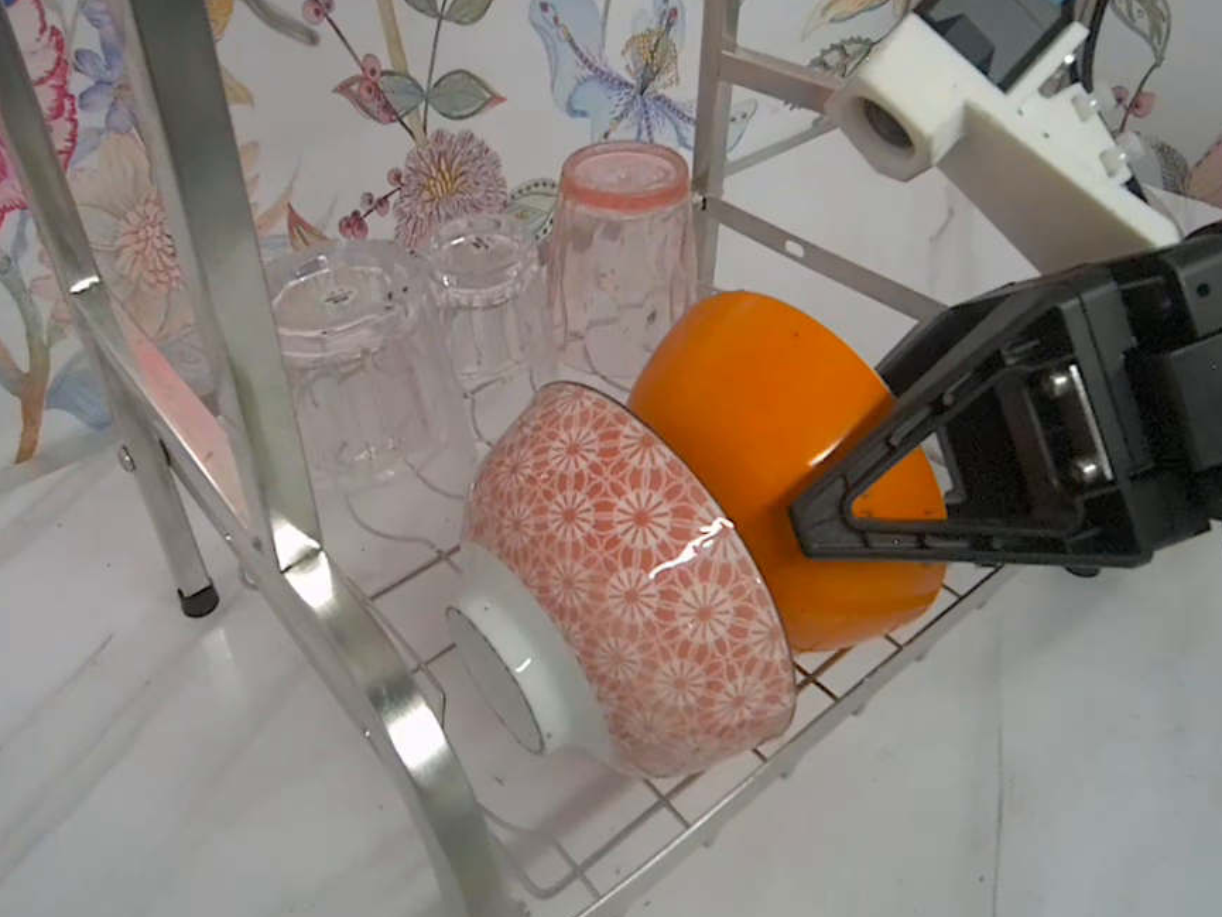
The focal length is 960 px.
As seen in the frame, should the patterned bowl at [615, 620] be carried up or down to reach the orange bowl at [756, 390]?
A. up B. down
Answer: A
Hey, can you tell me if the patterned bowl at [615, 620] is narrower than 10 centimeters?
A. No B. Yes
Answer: B
